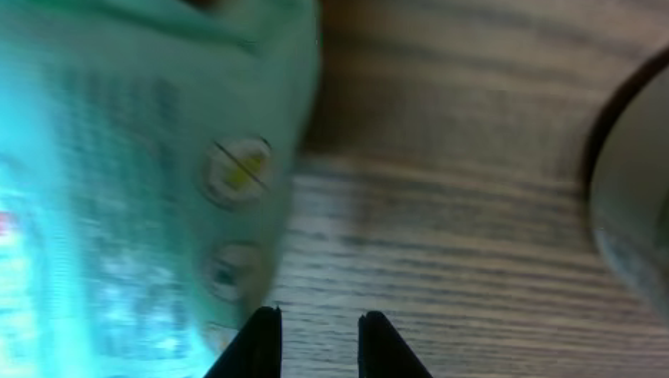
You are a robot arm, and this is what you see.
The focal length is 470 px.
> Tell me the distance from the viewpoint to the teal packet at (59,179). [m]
0.072 m.
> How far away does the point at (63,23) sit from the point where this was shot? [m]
0.062 m.
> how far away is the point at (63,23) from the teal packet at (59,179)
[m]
0.024 m.
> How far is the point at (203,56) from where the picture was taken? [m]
0.066 m.
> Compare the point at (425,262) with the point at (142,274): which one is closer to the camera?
The point at (142,274).
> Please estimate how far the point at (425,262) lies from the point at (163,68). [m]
0.077 m.
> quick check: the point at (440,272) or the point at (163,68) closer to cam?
The point at (163,68).
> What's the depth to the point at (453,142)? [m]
0.100 m.
